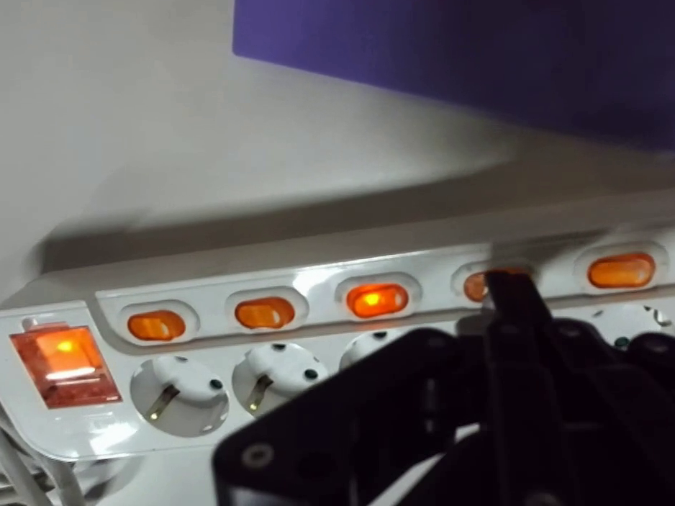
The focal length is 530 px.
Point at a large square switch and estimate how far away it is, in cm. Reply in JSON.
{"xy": [68, 365], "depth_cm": 19.4}
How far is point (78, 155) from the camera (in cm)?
20.8
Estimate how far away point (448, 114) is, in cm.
19.8
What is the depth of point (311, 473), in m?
0.087
